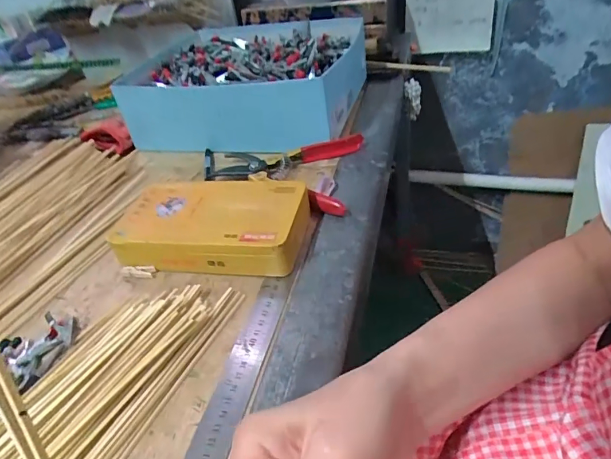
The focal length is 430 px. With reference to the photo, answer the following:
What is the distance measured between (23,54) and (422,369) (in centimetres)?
114.6

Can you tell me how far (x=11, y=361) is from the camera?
0.358 metres

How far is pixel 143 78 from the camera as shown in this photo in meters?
0.635

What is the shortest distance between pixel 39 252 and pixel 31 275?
0.031 m

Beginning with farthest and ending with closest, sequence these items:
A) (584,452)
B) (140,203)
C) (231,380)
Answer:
(140,203), (231,380), (584,452)

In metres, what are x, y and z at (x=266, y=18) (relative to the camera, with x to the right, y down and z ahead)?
(-0.082, -0.441, 0.903)

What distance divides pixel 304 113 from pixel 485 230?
826 millimetres

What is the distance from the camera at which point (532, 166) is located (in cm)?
113.7

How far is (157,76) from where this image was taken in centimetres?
63.8

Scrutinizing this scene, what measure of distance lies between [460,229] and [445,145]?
268 mm

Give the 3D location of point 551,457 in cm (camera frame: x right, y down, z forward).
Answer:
(15.9, 14.7, 28.0)

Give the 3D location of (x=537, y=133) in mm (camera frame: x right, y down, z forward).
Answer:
(573, -237, 1071)

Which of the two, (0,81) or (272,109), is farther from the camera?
(0,81)

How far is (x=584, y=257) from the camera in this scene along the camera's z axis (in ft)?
1.056

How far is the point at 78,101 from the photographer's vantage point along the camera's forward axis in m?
0.806

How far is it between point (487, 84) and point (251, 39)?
0.598m

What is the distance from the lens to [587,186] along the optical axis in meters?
1.004

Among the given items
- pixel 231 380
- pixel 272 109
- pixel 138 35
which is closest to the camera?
pixel 231 380

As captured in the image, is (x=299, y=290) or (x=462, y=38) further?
(x=462, y=38)

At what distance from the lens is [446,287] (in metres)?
1.308

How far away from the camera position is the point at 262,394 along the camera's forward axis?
1.009ft

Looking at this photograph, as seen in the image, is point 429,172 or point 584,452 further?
point 429,172

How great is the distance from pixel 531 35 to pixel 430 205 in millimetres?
452
